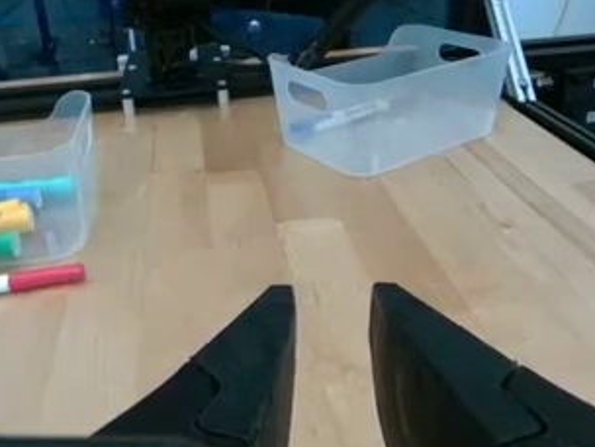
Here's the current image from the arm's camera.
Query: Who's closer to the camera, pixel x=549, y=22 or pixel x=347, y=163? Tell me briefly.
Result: Pretty sure it's pixel x=347, y=163.
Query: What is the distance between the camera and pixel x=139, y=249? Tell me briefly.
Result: Around 0.449 m.
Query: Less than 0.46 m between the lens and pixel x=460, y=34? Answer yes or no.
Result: No
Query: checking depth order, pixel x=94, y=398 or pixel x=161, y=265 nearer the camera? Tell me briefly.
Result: Pixel x=94, y=398, I think.
